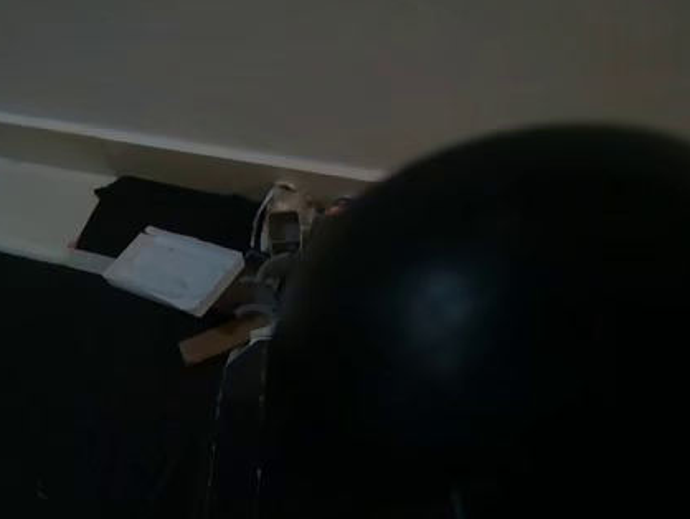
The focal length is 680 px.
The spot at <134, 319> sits 738mm from the camera.
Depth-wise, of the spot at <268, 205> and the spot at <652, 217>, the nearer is the spot at <652, 217>.
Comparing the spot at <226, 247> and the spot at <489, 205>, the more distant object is the spot at <226, 247>.
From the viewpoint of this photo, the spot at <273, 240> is 745mm away.
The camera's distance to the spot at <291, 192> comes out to 768mm.
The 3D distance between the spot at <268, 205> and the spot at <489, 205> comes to 656mm.
